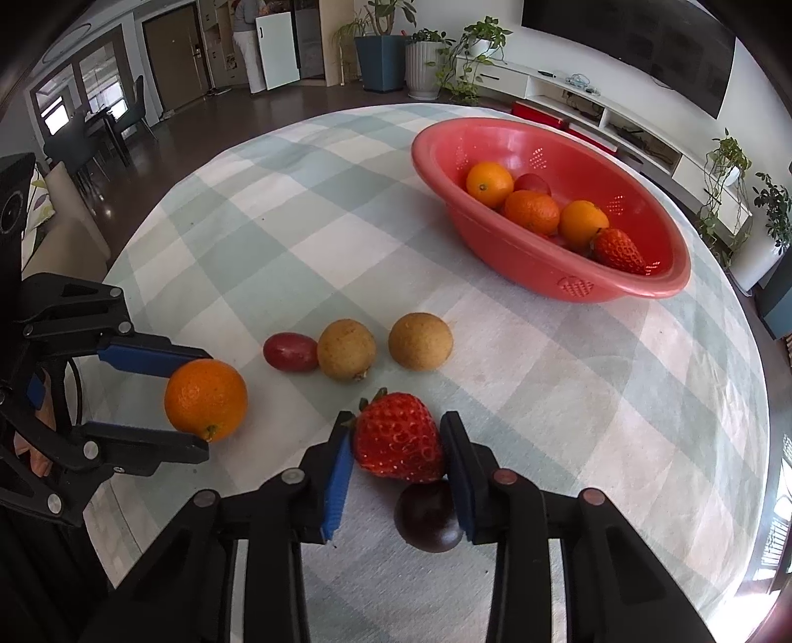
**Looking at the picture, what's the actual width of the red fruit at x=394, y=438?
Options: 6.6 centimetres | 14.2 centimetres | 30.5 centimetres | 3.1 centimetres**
3.1 centimetres

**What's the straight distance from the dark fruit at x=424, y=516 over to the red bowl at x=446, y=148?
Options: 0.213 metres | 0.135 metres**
0.213 metres

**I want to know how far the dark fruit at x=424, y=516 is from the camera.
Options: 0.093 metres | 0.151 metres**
0.093 metres

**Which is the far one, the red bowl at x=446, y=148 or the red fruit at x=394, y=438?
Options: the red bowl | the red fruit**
the red bowl

